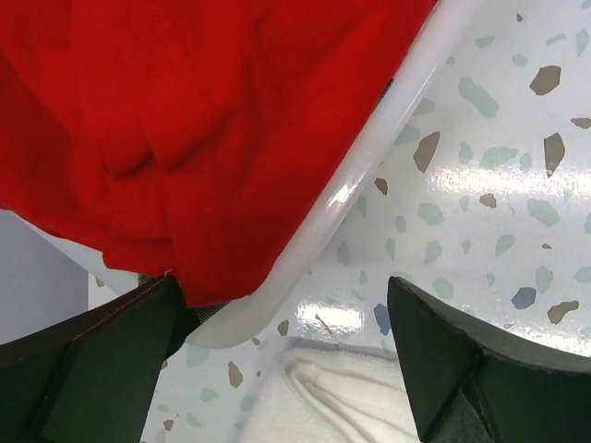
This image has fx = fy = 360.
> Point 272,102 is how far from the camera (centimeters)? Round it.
13 cm
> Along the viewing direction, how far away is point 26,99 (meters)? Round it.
0.13 m
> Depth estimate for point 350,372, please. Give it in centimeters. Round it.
24 cm
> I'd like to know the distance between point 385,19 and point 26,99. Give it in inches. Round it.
5 in
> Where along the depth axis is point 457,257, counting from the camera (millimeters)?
236 mm
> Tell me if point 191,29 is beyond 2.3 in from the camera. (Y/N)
Y
